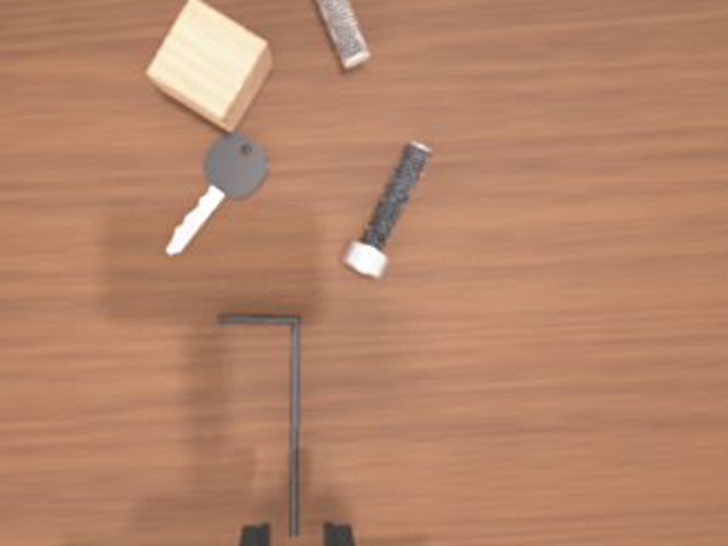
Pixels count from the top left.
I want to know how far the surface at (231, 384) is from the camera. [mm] About 252mm from the camera.
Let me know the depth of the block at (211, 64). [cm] Roughly 21.9cm from the viewpoint.
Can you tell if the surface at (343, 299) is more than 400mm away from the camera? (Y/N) N
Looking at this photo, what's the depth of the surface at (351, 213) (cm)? The camera is 25.2cm from the surface at (351, 213).
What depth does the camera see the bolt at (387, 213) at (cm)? Roughly 24.2cm from the viewpoint.
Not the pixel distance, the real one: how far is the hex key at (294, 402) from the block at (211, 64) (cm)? approx 12.1cm
